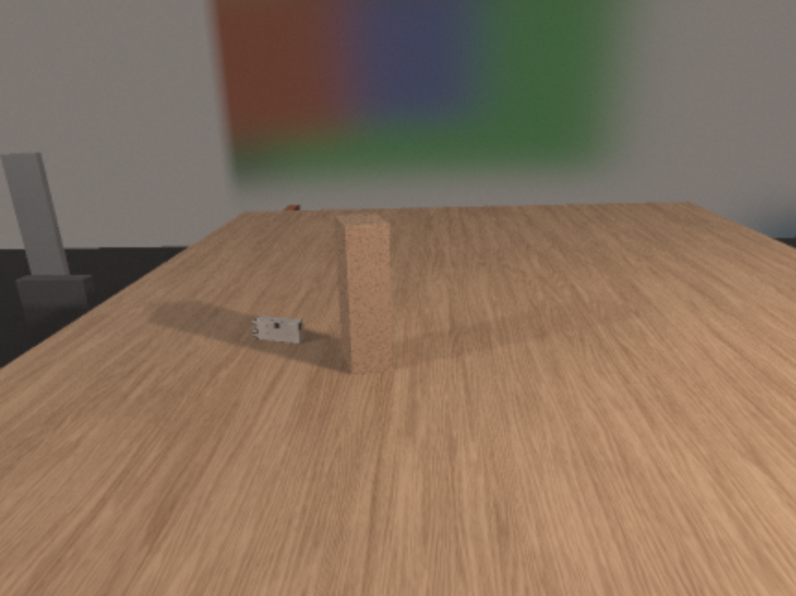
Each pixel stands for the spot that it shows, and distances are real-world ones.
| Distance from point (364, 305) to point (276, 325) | 151 mm |
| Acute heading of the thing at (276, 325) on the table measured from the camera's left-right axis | 16° |
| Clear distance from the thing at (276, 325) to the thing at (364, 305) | 58 mm |
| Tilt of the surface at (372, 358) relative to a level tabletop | 90° |
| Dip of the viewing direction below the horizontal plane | 18° |
